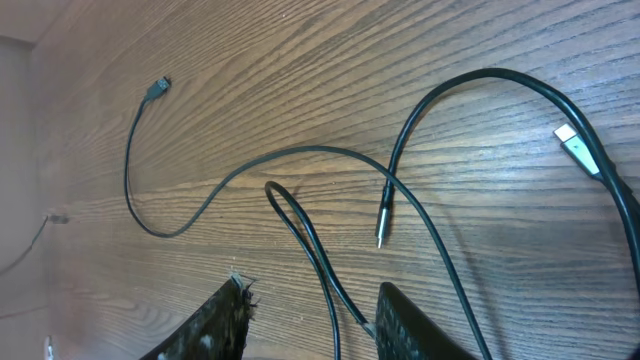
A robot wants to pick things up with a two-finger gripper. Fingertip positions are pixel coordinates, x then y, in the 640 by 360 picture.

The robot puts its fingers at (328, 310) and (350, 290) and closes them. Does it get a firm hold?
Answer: No

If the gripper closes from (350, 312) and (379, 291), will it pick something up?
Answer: No

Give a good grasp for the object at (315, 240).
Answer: [[307, 249], [332, 225]]

